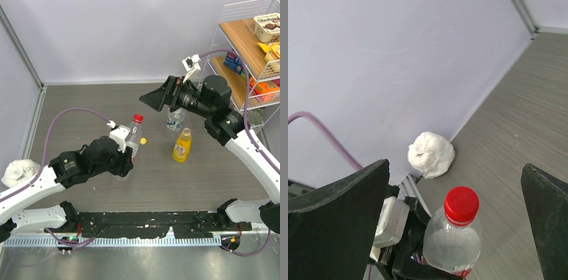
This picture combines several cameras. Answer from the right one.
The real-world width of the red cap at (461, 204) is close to 0.031 m.
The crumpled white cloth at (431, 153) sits 0.712 m from the camera.
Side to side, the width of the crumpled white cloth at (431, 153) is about 0.145 m.
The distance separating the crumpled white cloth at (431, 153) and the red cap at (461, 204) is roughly 0.519 m.
